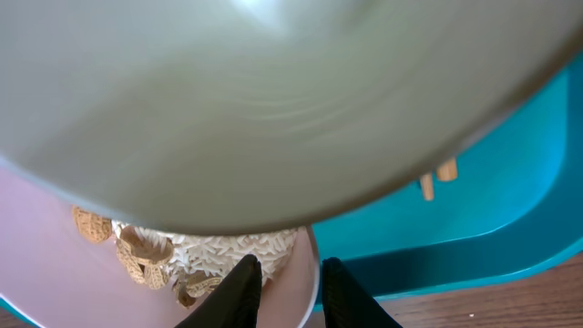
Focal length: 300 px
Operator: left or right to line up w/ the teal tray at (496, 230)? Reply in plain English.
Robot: That's right.
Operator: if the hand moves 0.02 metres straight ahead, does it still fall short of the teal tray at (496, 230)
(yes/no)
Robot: Yes.
